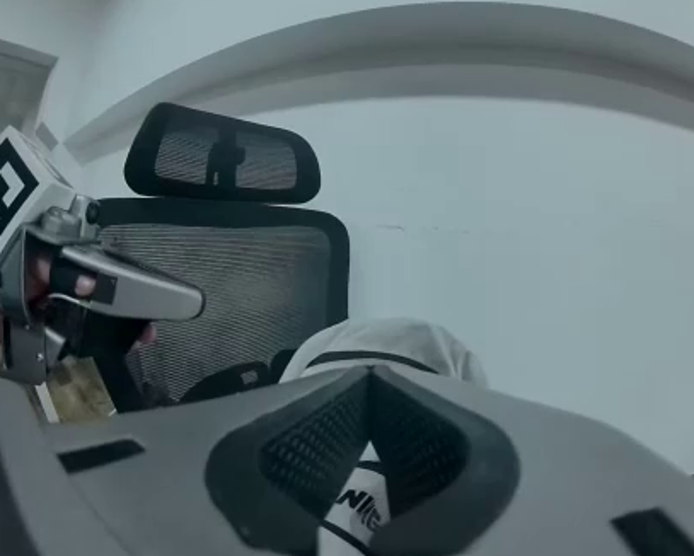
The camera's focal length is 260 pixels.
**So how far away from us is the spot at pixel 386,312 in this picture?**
I'd estimate 64.0 centimetres.

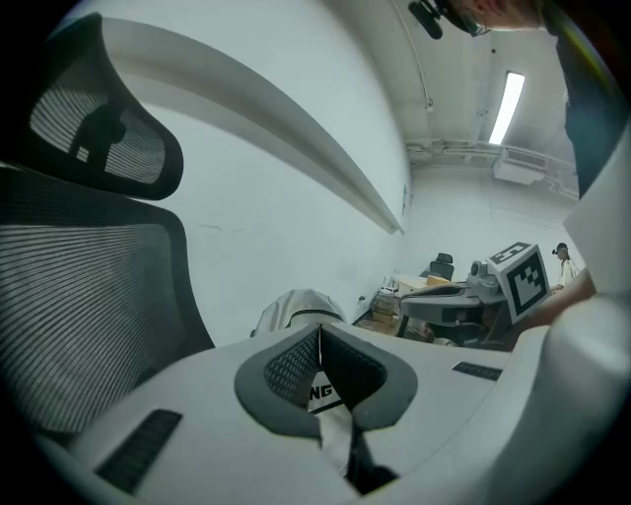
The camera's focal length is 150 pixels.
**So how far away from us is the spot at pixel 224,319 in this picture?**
I'd estimate 48.1 centimetres.

